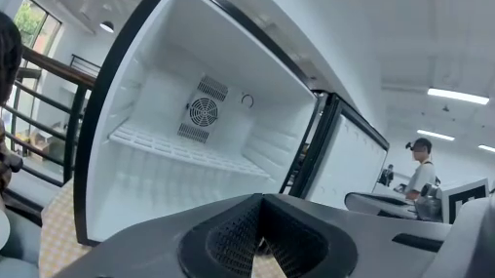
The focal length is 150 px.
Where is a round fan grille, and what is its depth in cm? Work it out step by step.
Location: (204, 113)
Edge pixels: (204, 98), (204, 126)
Span in pixels = 126 - 98 = 28 px
Actual span: about 8.1 cm
Distance = focal length * actual span / span in pixels = 150 * 8.1 / 28 = 43.4 cm
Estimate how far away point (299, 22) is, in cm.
131.6
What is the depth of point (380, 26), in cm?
198.4
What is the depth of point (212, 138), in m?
0.44
